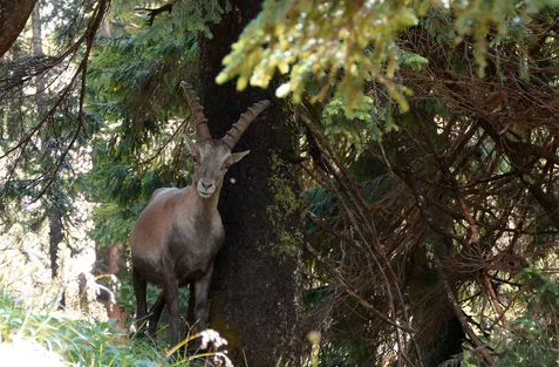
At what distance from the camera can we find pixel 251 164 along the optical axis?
17562 millimetres

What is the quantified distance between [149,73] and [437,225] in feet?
14.1

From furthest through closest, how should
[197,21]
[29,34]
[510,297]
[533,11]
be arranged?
[29,34]
[510,297]
[197,21]
[533,11]

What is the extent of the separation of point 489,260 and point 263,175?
4020 mm

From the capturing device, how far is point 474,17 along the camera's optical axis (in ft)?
25.6

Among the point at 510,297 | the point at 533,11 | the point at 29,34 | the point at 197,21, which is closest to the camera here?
the point at 533,11

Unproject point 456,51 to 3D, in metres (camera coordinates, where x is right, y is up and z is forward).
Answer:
(1.86, 1.39, 18.50)

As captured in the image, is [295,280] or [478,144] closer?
[295,280]

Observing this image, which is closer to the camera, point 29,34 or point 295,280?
point 295,280

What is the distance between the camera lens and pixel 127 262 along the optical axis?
4880 cm

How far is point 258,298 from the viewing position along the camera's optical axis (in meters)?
17.0

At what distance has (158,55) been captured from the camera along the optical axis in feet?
73.4

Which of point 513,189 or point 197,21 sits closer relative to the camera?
point 197,21

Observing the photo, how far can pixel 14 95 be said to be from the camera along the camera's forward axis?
21149mm

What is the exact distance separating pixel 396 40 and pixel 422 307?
30.1ft

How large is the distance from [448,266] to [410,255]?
93.7 inches

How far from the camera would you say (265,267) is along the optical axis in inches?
675

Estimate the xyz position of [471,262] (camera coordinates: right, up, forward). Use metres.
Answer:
(2.34, -0.96, 21.48)

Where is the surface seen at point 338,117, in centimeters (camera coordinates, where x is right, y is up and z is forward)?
(54, 61, 1635)

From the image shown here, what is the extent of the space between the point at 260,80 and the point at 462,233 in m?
18.7

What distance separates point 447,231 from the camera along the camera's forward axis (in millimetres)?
21802

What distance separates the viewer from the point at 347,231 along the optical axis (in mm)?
23647

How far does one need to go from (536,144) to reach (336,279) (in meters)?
3.49
